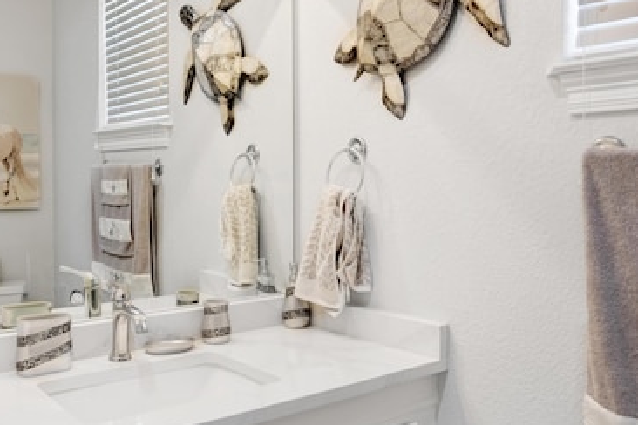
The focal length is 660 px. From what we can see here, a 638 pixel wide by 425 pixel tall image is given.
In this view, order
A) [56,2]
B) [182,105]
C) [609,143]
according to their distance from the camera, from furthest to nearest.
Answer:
[182,105] > [56,2] > [609,143]

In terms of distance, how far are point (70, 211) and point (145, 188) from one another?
0.21 m

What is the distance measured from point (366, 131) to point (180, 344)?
0.74 meters

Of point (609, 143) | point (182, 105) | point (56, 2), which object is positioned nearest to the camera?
point (609, 143)

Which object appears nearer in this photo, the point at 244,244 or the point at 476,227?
the point at 476,227

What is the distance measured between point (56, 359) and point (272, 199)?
2.55ft

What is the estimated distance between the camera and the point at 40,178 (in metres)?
1.54

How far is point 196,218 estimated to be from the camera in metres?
1.84

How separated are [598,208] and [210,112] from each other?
3.49 ft

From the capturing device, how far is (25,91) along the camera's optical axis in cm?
150

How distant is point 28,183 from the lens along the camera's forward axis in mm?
1519

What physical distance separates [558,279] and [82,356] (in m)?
1.09

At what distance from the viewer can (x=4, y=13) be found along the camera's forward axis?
145 cm

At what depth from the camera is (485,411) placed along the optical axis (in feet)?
5.09

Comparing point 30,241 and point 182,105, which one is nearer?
point 30,241

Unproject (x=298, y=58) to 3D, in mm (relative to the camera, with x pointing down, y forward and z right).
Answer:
(-470, 1979, -62)

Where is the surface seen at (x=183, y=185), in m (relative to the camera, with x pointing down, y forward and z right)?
(-0.08, 1.81, -0.38)

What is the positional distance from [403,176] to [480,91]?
0.30 metres

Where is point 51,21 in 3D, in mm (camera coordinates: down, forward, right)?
(-459, 1520, -644)

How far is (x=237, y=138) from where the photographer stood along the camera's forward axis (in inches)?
75.2

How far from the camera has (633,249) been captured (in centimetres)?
122

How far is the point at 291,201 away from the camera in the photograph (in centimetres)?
200

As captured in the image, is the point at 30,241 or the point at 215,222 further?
the point at 215,222
